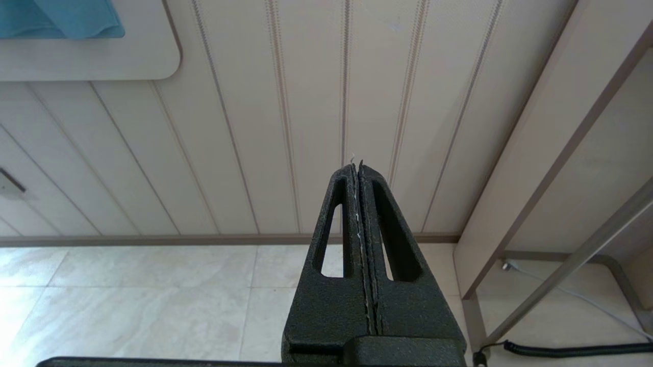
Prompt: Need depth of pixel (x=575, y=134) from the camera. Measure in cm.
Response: Around 51.1 cm.

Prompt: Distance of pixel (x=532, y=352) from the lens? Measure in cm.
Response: Around 85.5 cm.

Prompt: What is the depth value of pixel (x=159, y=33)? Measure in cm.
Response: Around 56.6 cm.

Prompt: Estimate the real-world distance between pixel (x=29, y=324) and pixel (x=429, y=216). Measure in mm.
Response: Around 1140 mm.

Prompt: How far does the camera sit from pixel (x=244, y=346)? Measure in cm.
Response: Around 85.7 cm.

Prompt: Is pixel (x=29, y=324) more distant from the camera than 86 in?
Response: No.

